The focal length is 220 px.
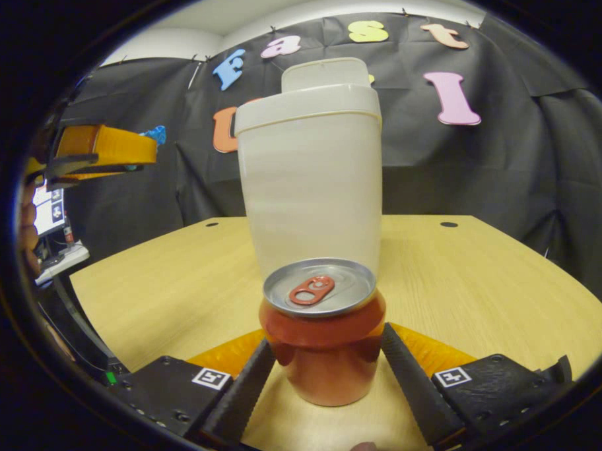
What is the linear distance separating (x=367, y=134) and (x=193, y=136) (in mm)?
1108

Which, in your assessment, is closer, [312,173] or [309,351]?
[309,351]

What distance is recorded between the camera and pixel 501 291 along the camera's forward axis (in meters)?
0.165

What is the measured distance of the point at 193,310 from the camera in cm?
24.7

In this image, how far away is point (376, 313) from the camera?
88 millimetres

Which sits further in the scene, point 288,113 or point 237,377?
point 288,113

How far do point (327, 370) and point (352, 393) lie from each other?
0.041 m

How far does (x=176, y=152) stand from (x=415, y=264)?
128.3cm

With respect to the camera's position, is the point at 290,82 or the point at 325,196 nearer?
the point at 325,196

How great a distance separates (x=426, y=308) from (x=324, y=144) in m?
0.243

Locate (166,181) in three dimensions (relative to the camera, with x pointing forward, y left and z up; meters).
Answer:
(0.981, 0.764, 0.284)

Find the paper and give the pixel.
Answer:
[156, 132]

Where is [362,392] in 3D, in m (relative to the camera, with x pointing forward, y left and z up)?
(0.093, -0.036, -0.126)

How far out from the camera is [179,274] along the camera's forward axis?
375 mm

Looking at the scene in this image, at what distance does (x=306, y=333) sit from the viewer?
0.262 ft

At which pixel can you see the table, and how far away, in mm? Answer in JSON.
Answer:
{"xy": [486, 282], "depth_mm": 195}

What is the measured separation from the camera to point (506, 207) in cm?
48.7

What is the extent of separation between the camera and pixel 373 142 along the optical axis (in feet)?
0.740

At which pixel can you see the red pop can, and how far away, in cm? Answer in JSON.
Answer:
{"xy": [321, 335], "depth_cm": 7.8}

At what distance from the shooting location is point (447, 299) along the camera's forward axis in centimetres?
19.0
